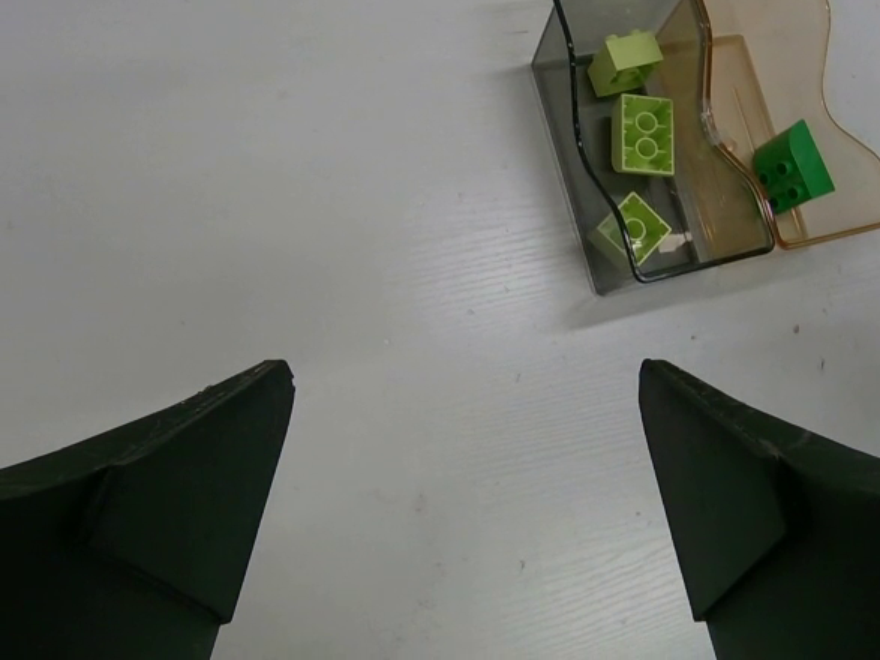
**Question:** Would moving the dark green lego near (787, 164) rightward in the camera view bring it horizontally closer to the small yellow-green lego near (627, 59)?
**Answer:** no

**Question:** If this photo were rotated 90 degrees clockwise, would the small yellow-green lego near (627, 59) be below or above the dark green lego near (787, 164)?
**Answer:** above

